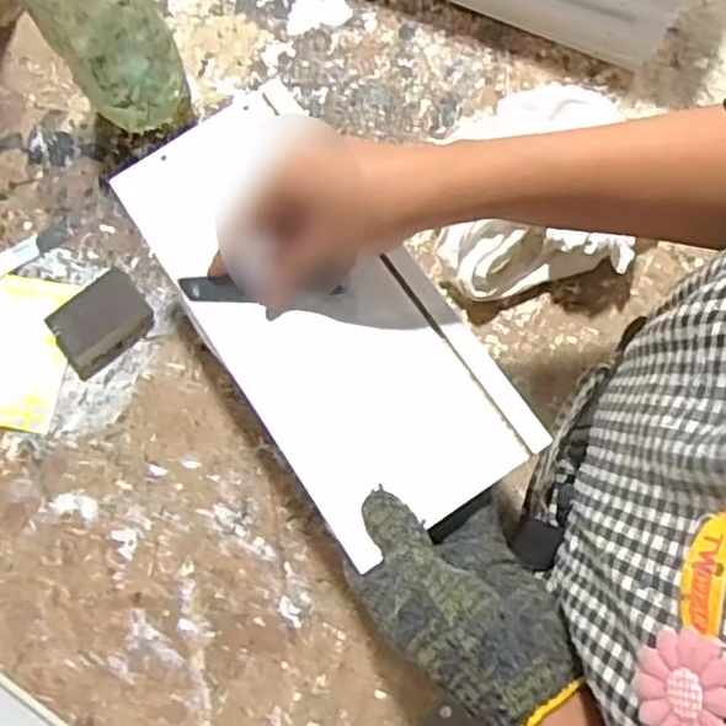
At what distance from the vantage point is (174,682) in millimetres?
492

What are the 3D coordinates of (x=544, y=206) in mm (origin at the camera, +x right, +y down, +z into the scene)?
(92, -79, 363)

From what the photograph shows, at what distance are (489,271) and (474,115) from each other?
15.1cm

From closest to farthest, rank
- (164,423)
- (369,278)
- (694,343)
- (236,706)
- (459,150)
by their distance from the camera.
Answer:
(694,343) → (459,150) → (369,278) → (236,706) → (164,423)

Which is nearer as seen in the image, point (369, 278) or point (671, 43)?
point (369, 278)

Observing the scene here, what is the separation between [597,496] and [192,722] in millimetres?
326

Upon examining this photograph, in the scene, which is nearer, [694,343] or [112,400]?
[694,343]

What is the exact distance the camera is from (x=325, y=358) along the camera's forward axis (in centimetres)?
42.2

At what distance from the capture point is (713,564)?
9.07 inches

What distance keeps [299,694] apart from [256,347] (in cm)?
24.2

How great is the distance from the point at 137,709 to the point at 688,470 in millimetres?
405

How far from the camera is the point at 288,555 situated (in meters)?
0.508

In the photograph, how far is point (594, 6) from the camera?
1.763 feet

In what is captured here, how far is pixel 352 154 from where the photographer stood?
36.0cm

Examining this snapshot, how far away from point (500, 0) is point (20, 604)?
579 mm

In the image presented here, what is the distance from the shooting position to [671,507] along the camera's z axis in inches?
10.86

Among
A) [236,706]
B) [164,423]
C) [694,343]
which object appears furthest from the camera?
[164,423]

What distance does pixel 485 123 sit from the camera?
50.9cm

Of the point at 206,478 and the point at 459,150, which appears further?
the point at 206,478

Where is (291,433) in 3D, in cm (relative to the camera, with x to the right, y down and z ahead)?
(-4.1, 4.1, 41.2)

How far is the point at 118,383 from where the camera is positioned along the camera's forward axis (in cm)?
54.4

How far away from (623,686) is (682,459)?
8.7 cm

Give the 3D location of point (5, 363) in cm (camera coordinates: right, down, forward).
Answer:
(-27.0, 0.0, 54.4)
